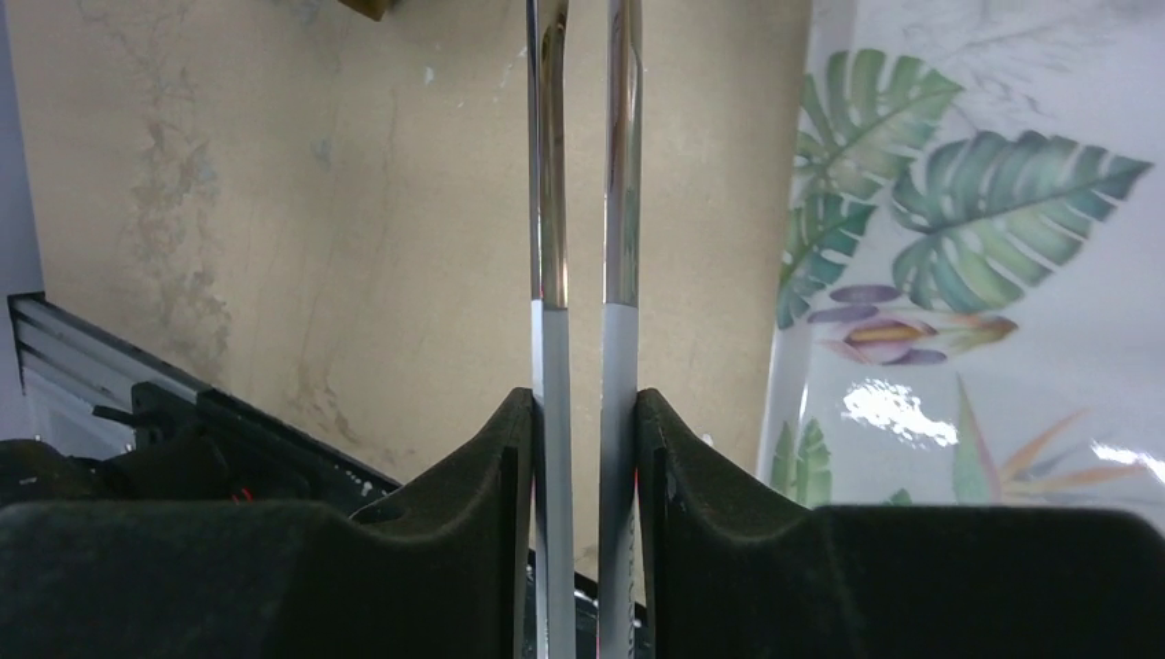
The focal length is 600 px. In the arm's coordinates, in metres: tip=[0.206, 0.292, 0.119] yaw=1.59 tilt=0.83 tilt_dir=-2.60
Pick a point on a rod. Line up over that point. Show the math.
Rod: pixel (617, 247)
Going straight down, the gripper lands at: (717, 330)
Gap right in the picture: about 0.009 m (measured in the arm's xy plane; from this camera angle, the point appears left of the landing spot)
Gap up in the picture: about 0.039 m
Picture right, in the arm's axes = (cos(yaw), sin(yaw)) = (cos(1.59), sin(1.59)) = (-0.019, 1.000)
Picture up, in the arm's axes = (-sin(yaw), cos(yaw)) = (-1.000, -0.019)
Move = gap right * picture right + gap up * picture up = 0.009 * (-0.019, 1.000) + 0.039 * (-1.000, -0.019) = (-0.039, 0.008) m
Goal = tip + move = (0.206, 0.292) + (-0.039, 0.008) = (0.167, 0.300) m
Length of the move = sqrt((-0.039)^2 + 0.008^2) = 0.040 m
Lined up to begin with (within 0.02 m)? 0.040 >= 0.02, so no
